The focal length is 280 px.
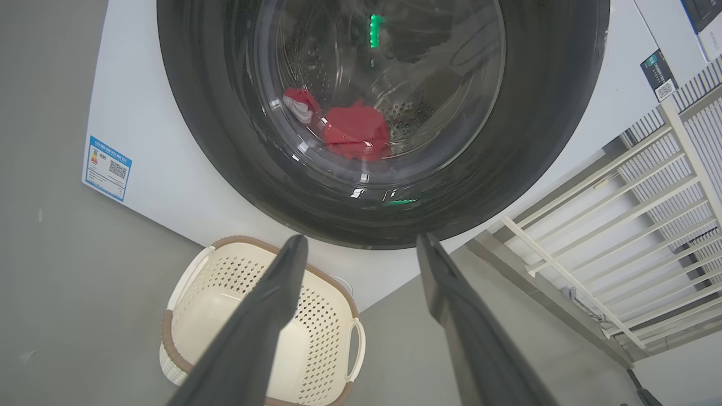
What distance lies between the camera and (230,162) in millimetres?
382

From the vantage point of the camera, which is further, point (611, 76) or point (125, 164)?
point (125, 164)

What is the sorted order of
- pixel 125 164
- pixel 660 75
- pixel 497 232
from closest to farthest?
pixel 660 75 < pixel 125 164 < pixel 497 232

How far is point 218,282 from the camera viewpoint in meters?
0.529

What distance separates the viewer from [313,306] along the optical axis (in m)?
0.580

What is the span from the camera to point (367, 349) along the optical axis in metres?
0.689

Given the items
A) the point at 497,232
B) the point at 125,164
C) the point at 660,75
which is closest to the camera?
the point at 660,75

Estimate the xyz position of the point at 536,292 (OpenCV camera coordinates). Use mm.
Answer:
(1098, 453, 1711)

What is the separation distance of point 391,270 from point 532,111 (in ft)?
1.186

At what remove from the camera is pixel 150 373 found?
403mm

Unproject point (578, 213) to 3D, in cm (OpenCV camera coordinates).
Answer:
(122.4, -3.8, 152.6)

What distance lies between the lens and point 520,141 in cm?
34.3

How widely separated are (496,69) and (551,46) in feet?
0.190

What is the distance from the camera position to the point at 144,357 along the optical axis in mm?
409

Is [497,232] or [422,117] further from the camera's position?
[497,232]

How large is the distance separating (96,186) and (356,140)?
0.474m

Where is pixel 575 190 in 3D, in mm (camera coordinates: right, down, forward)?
(1145, -160, 1446)

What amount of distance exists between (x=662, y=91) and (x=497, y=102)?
216mm

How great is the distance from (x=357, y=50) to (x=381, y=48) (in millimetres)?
37

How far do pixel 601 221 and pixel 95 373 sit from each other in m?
2.091

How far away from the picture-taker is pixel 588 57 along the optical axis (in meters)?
0.276

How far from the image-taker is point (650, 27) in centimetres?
28.7

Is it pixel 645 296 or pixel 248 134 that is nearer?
pixel 248 134
